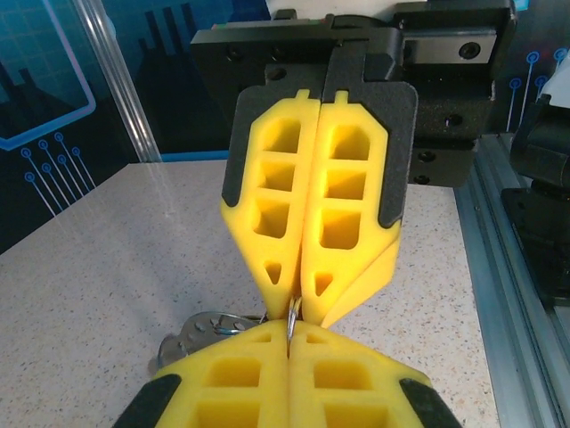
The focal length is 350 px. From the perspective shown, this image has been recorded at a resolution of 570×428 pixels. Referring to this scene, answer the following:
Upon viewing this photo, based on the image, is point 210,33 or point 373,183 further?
point 210,33

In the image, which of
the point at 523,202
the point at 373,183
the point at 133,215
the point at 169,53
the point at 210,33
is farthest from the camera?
the point at 169,53

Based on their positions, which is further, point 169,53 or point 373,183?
point 169,53

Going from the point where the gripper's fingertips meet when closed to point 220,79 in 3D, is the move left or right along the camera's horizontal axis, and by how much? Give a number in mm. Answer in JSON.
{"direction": "left", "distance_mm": 25}

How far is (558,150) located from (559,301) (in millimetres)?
137

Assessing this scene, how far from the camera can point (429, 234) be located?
0.425 meters

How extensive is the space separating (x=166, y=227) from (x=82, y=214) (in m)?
0.215

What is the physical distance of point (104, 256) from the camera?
1.684 ft

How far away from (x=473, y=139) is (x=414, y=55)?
3.9cm

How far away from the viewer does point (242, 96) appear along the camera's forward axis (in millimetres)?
105

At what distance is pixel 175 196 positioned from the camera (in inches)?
25.19

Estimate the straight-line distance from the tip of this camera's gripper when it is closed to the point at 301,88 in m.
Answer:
0.072

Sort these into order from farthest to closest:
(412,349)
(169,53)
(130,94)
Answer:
(130,94) → (169,53) → (412,349)

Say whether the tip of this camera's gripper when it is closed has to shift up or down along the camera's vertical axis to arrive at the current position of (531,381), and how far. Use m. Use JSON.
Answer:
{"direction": "down", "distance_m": 0.096}

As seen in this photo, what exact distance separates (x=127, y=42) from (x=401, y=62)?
0.801m

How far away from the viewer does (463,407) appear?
25.5 cm

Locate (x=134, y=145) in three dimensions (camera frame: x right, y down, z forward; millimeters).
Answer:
(-367, -164, 838)

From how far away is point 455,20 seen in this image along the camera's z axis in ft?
0.335

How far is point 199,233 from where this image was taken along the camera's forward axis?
0.520 m

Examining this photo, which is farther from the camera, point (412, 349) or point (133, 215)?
point (133, 215)

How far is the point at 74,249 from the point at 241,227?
556mm

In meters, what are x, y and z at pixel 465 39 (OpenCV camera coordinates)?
(0.054, -0.052, 0.103)

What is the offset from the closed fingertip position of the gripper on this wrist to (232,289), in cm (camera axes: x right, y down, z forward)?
(-6.3, 5.5, 31.4)

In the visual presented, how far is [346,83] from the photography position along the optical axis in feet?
0.316

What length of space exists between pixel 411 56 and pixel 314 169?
0.054m

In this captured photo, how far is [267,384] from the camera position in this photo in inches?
2.45

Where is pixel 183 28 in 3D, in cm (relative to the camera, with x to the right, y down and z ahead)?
(-20.3, -36.7, 68.4)
